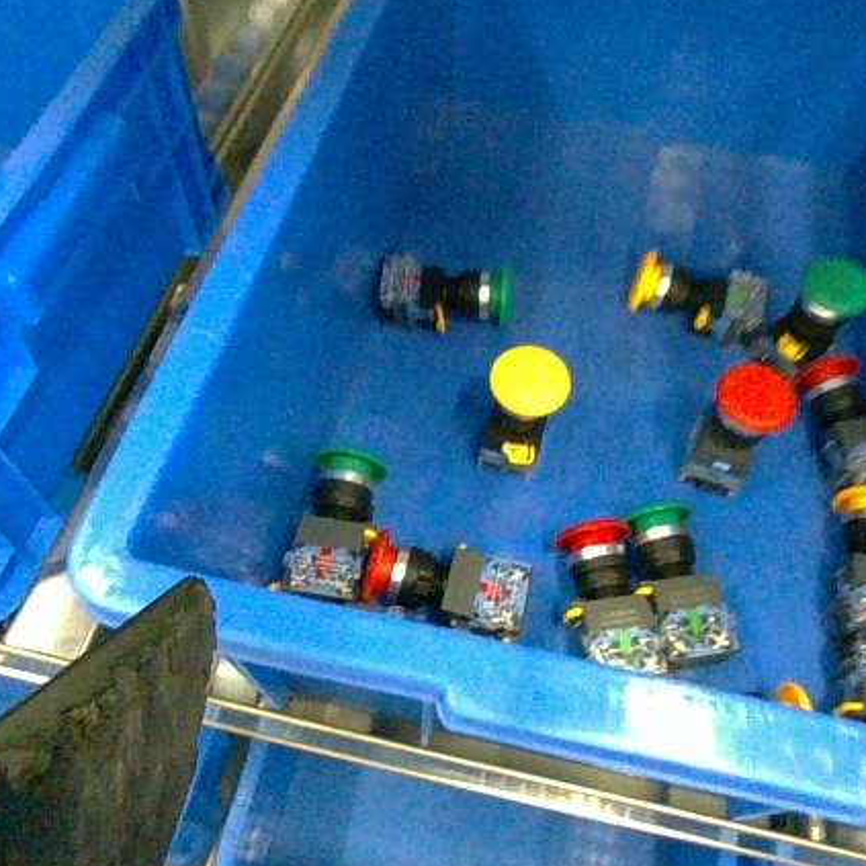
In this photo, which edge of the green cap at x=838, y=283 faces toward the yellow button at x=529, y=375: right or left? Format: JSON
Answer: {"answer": "left"}
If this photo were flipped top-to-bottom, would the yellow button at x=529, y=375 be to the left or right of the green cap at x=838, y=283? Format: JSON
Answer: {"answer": "left"}
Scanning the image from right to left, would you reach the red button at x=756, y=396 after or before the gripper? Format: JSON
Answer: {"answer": "before"}
